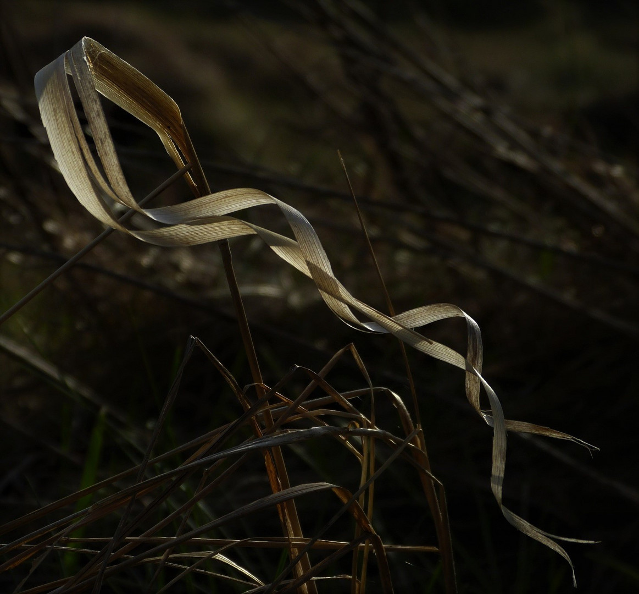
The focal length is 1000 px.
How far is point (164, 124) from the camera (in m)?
0.348
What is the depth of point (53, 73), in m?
0.327
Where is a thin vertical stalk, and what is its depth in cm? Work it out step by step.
Position in the image: (427, 483)
Endpoints: (340, 153), (455, 591)
Span in pixels = √((455 − 340)² + (591 − 153)²) = 453 px
Actual span ≈ 16.8 cm
Distance from the camera = focal length × actual span ÷ span in pixels = 1000 × 16.8 ÷ 453 = 37.1 cm
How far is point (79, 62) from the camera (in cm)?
32.6
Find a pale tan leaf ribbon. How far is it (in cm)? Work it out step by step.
Position in the image: (223, 225)
Endpoints: (39, 71), (576, 539)
Span in pixels = √((576 − 39)² + (539 − 71)²) = 712 px
Actual span ≈ 23.8 cm
Distance from the camera = focal length × actual span ÷ span in pixels = 1000 × 23.8 ÷ 712 = 33.4 cm
